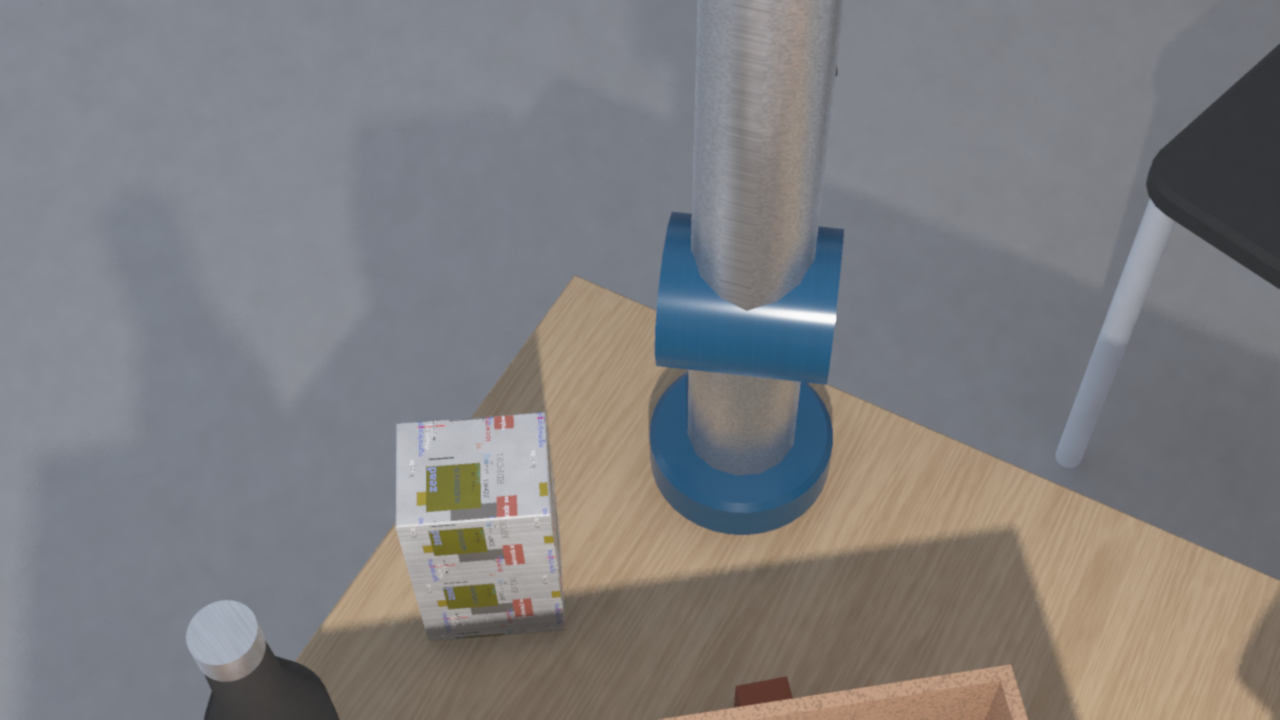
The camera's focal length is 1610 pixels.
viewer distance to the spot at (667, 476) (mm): 954
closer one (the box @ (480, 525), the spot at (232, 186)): box @ (480, 525)
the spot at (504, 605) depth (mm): 900
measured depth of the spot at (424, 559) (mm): 849
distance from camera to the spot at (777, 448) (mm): 938
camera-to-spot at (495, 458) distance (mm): 841
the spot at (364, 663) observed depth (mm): 923
